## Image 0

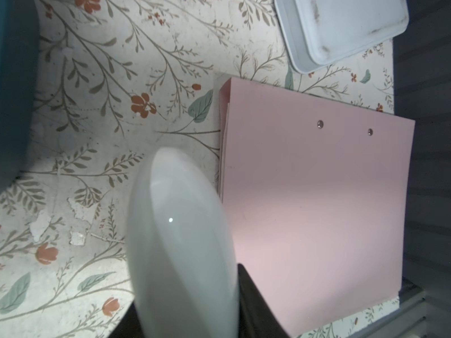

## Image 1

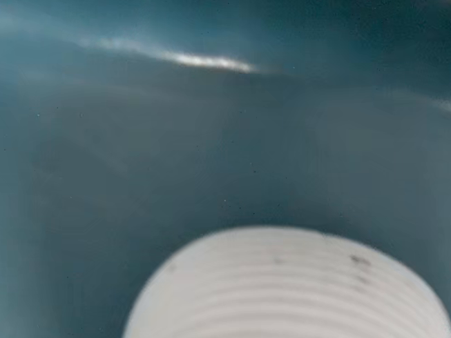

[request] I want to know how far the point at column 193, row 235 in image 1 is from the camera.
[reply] Roughly 8.5 centimeters
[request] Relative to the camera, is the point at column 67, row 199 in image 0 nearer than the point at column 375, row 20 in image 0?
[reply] Yes
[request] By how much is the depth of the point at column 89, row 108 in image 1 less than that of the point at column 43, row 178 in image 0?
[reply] 2.5 centimeters
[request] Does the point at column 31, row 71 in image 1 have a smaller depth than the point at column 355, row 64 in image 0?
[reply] Yes
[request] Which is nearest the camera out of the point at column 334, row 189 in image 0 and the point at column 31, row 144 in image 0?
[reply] The point at column 31, row 144 in image 0
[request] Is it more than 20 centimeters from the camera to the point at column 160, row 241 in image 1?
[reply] No
